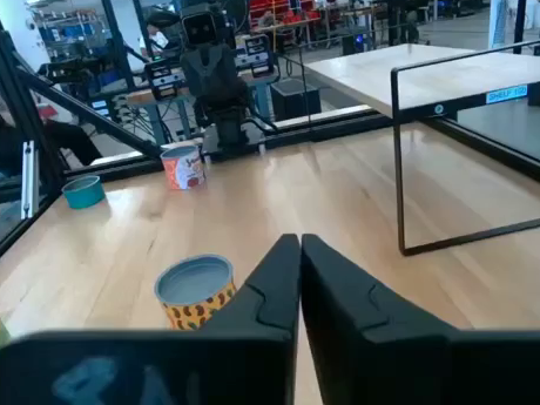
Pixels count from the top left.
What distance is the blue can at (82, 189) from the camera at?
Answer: Approximately 63.8 centimeters.
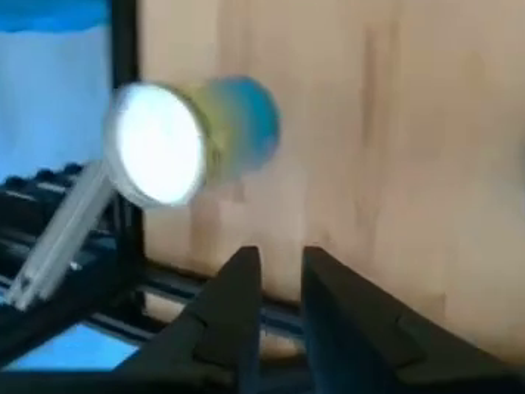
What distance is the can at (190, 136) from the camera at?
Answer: Approximately 23.6 centimeters.
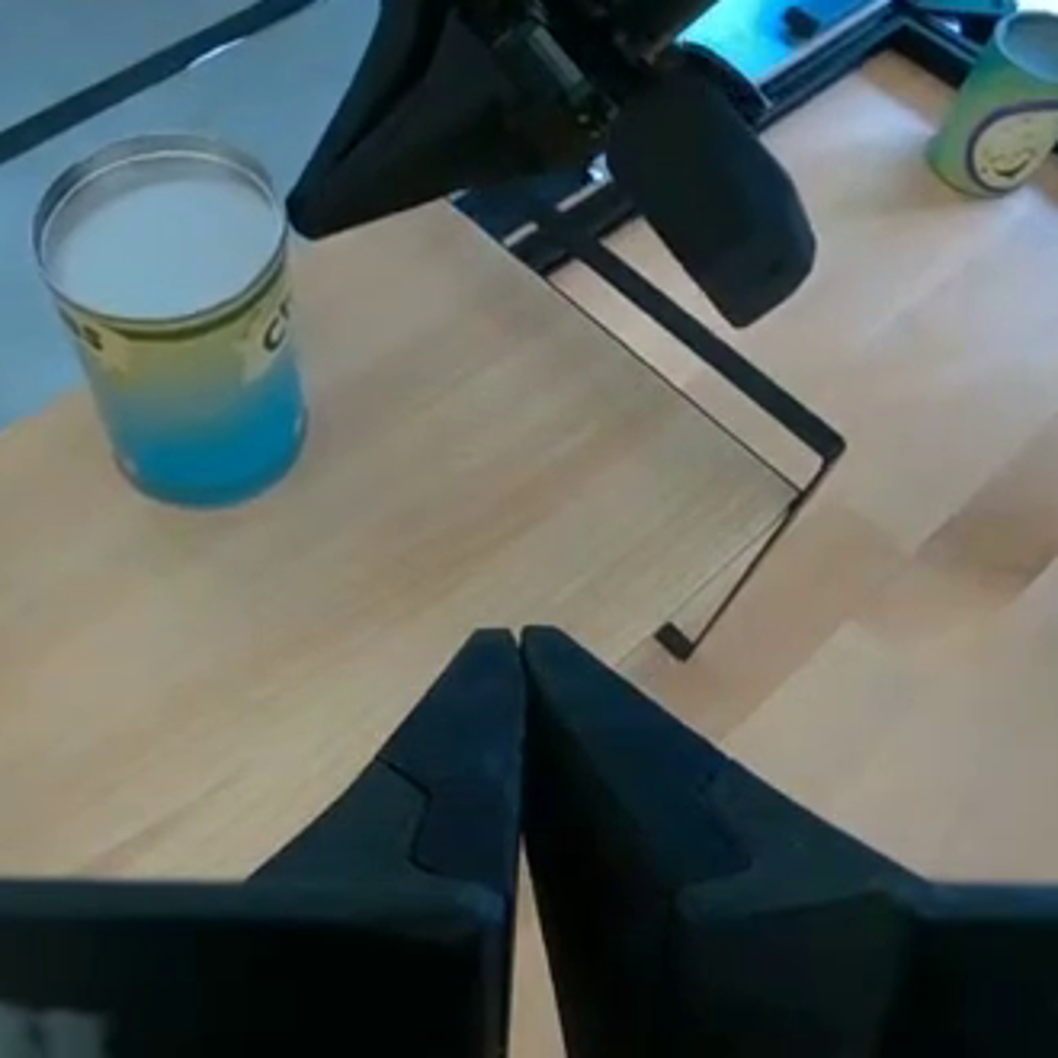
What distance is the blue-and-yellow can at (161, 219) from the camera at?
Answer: Approximately 28.3 centimeters.
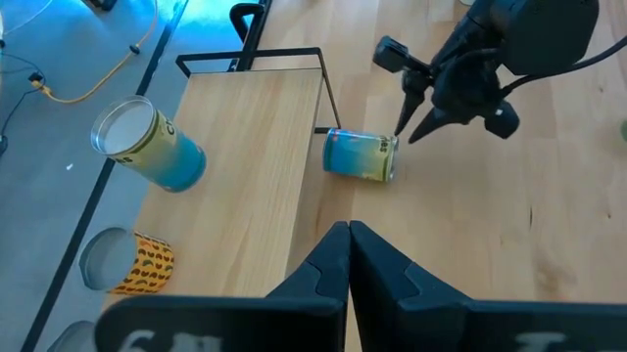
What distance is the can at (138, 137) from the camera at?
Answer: Approximately 29.7 centimeters.
